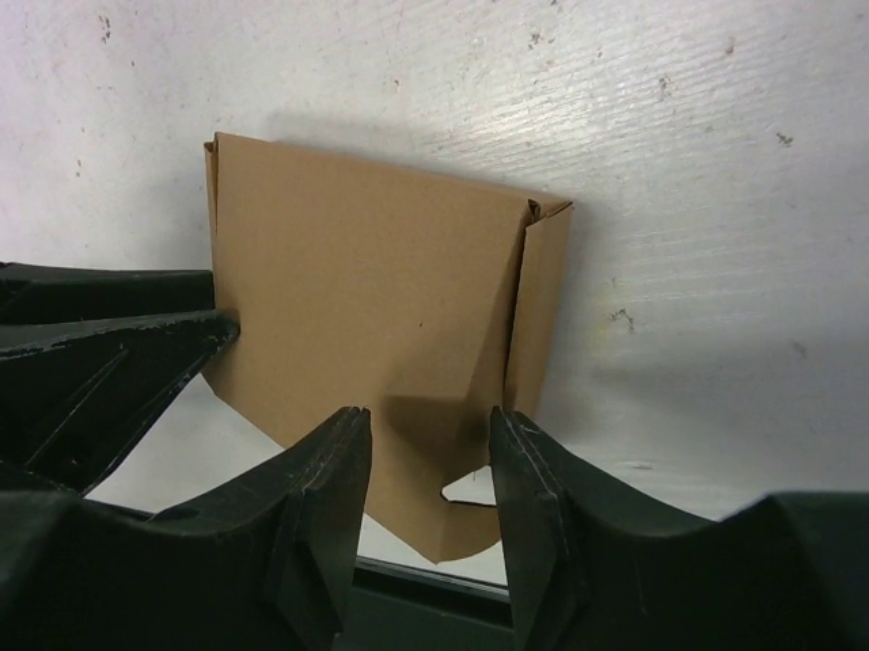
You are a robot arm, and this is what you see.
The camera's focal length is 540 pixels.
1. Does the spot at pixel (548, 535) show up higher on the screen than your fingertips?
No.
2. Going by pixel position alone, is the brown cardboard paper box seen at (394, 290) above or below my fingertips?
Above.
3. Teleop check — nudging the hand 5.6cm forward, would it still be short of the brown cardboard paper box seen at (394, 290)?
No.
